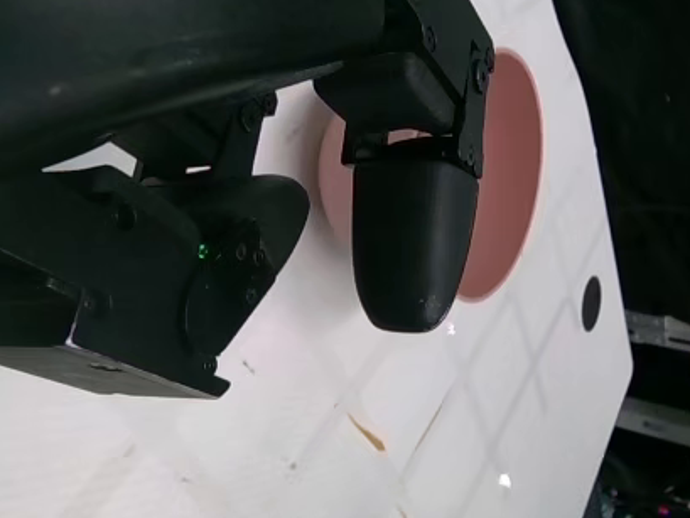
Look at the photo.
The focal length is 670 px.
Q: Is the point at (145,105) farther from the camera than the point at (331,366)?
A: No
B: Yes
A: A
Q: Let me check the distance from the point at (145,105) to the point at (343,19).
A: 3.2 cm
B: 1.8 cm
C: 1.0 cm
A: A
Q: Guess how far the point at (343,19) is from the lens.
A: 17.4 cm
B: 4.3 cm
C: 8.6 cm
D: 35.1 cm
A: C
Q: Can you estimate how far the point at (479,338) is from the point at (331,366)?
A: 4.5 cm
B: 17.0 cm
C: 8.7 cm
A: B
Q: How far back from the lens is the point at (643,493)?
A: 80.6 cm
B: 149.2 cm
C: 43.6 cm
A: B
